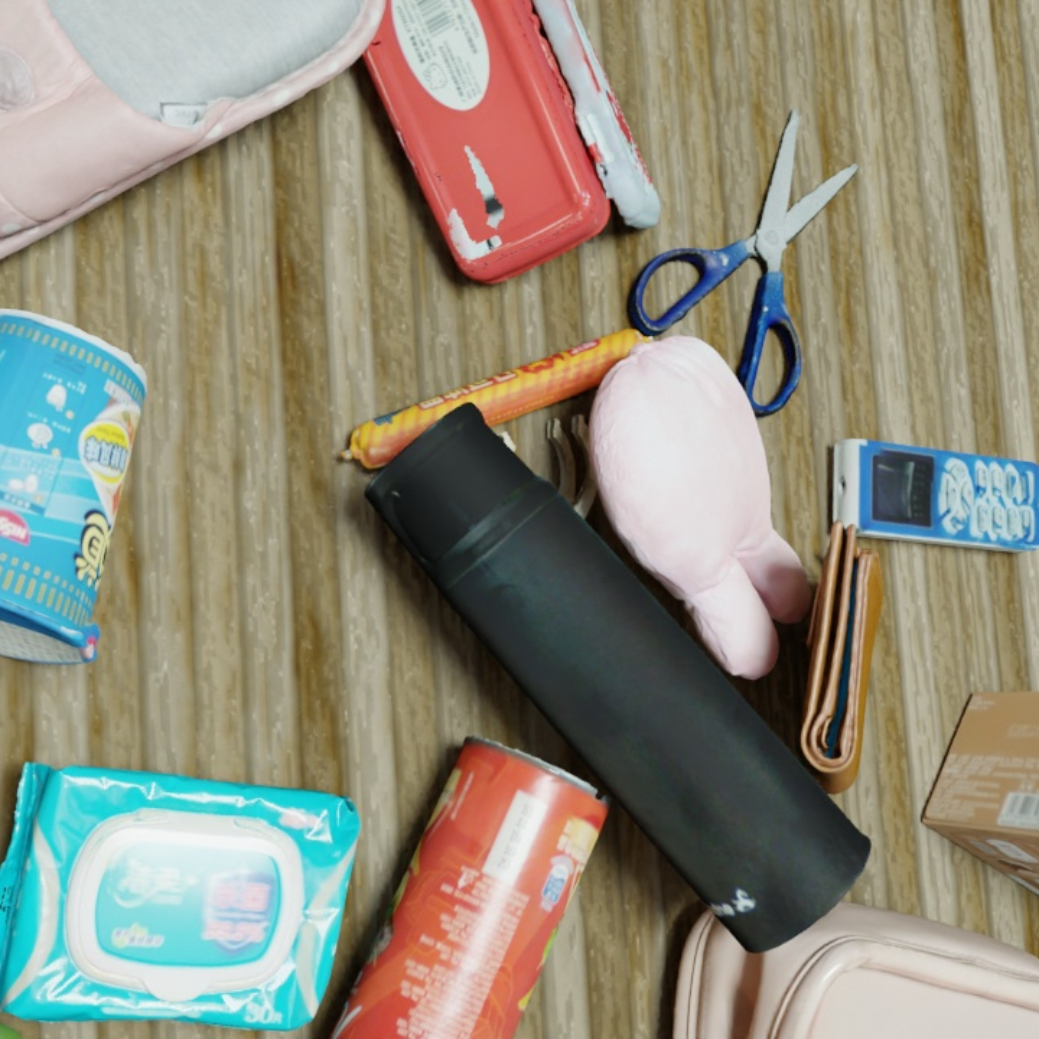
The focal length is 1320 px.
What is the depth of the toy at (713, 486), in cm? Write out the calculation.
Edges: (641, 343), (752, 679)
Real size across the line of sight: about 16.2 cm
Size in pixels = sqrt((752 - 641)^2 + (679 - 343)^2) = 354 px
Depth = focal length * real size / size in pixels = 1320 * 16.2 / 354 = 60.4 cm
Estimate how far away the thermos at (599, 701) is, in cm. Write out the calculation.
Edges: (411, 442), (823, 916)
Real size across the line of sight: about 26.1 cm
Size in pixels = sqrt((823 - 411)^2 + (916 - 442)^2) = 628 px
Depth = focal length * real size / size in pixels = 1320 * 26.1 / 628 = 54.9 cm
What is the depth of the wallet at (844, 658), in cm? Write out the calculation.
Edges: (856, 531), (822, 784)
Real size across the line of sight: about 11.6 cm
Size in pixels = sqrt((856 - 822)^2 + (784 - 531)^2) = 255 px
Depth = focal length * real size / size in pixels = 1320 * 11.6 / 255 = 60.0 cm
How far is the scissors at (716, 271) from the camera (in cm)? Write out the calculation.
Edges: (796, 113), (640, 333)
Real size across the line of sight: about 13.6 cm
Size in pixels = sqrt((796 - 640)^2 + (333 - 113)^2) = 270 px
Depth = focal length * real size / size in pixels = 1320 * 13.6 / 270 = 66.5 cm
